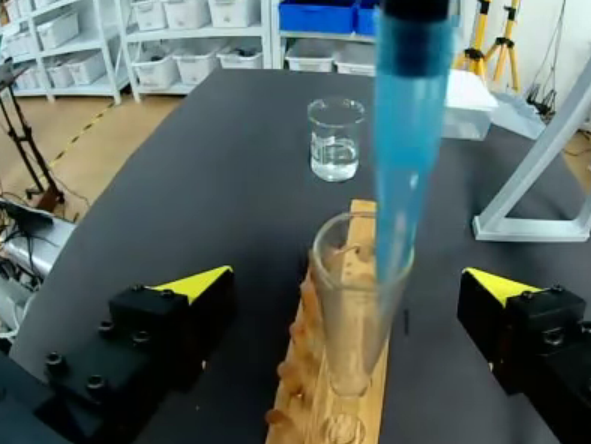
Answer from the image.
**Can you tell how far the wooden rack seen at (x=296, y=417) is from the camera?
[A] 58.3 inches
[B] 29.8 inches
[C] 7.8 inches
[D] 15.2 inches**
C

**Quick one: the black worktop seen at (x=194, y=173) or the spot at (x=228, y=339), which is farther out from the camera?
[A] the black worktop seen at (x=194, y=173)
[B] the spot at (x=228, y=339)**
A

**Tell me how far it is between the spot at (x=279, y=330) and the spot at (x=147, y=264).
[A] 3.6 inches
[B] 6.1 inches**
B

**Are the camera and the spot at (x=147, y=264) separated by more than 20 inches?
[A] Yes
[B] No**
B

**Would you say the spot at (x=158, y=8) lies more than 40 inches from where the camera is?
[A] No
[B] Yes**
B

